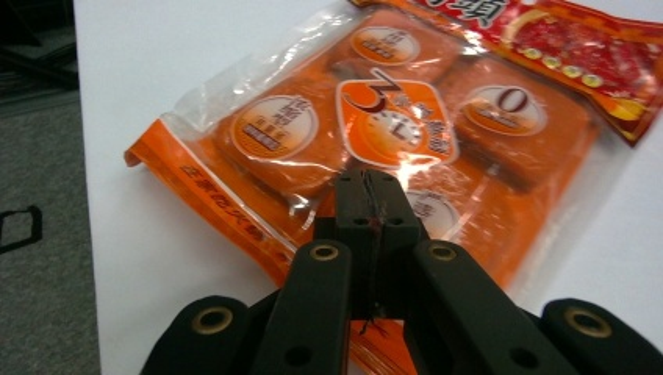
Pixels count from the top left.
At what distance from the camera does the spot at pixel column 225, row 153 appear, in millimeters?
Approximately 134 mm.
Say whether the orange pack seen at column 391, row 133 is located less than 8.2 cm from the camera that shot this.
No.
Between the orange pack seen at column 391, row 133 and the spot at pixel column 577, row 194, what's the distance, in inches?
Approximately 3.7 in.
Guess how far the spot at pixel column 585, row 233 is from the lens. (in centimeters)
Approximately 14.7 cm.
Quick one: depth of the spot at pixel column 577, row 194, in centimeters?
Approximately 15.8 cm.
